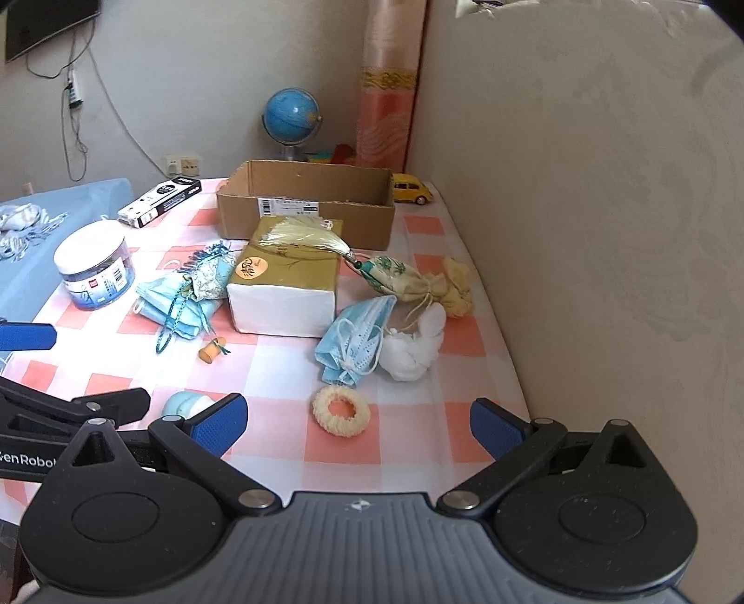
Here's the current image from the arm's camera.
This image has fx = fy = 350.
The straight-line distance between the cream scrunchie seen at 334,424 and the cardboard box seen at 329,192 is 0.387m.
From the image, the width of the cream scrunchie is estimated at 0.045m.
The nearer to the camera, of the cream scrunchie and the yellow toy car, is the cream scrunchie.
